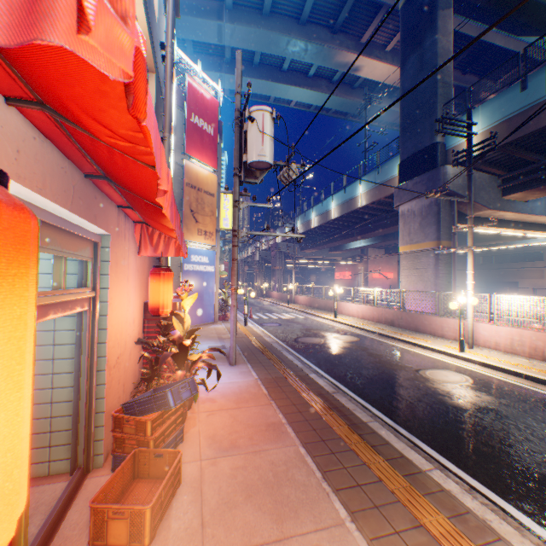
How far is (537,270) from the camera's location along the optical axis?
46.1m

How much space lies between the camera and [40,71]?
1098 millimetres

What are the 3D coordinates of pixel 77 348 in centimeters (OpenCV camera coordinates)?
(-266, 103, 371)

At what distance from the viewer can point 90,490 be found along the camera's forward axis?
341cm

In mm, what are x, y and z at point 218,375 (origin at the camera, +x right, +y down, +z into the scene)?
(-1018, 1931, 5129)

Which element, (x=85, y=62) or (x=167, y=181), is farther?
(x=167, y=181)

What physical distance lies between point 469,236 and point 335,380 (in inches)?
335

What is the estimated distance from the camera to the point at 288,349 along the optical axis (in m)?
11.5

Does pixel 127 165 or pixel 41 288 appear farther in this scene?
pixel 41 288

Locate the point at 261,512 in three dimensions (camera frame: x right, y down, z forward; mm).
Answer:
(-132, 2738, 3123)

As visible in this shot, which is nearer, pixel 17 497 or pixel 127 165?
pixel 17 497

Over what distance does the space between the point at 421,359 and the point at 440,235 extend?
8.54 m

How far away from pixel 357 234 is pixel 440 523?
2946 centimetres

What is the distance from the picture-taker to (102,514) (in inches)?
116

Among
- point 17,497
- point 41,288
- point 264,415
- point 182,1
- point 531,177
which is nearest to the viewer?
point 17,497

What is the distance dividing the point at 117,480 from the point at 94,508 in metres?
0.49

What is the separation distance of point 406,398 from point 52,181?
7849mm

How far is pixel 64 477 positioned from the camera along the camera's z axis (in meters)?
3.62

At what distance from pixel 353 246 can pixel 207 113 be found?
98.5 ft

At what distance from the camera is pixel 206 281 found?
629 inches

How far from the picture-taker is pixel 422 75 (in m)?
16.9

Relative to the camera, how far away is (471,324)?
11.2 meters

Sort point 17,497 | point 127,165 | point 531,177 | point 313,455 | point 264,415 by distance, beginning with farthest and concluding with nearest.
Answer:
1. point 531,177
2. point 264,415
3. point 313,455
4. point 127,165
5. point 17,497
